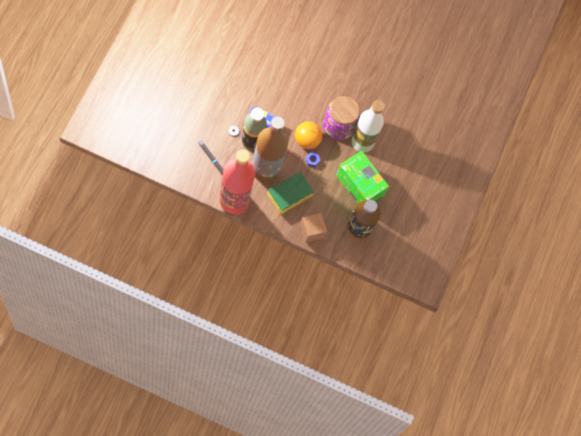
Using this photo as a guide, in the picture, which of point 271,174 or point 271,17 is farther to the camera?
point 271,17

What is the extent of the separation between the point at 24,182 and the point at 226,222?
2.087 feet

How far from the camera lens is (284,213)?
315.8cm

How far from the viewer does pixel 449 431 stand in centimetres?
373.9

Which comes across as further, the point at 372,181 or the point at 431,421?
the point at 431,421

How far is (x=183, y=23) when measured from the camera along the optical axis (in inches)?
130.00

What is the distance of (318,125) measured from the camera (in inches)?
125.74

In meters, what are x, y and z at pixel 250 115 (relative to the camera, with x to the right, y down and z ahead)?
(-0.100, -0.253, 3.079)

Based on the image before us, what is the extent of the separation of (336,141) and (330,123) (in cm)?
8.7

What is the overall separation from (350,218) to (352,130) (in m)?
0.240

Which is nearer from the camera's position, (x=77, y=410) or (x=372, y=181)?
(x=372, y=181)

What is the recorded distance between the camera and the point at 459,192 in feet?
10.599

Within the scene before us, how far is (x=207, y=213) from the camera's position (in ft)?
12.733

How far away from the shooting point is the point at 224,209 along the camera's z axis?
123.46 inches

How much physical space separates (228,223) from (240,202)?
2.690ft

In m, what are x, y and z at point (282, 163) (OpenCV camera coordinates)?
(-0.019, -0.136, 3.123)

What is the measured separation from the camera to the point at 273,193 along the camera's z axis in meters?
3.136

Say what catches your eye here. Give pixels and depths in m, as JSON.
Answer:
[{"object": "bottle", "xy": [253, 128], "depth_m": 3.082}, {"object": "box", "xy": [361, 179], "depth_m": 3.132}]
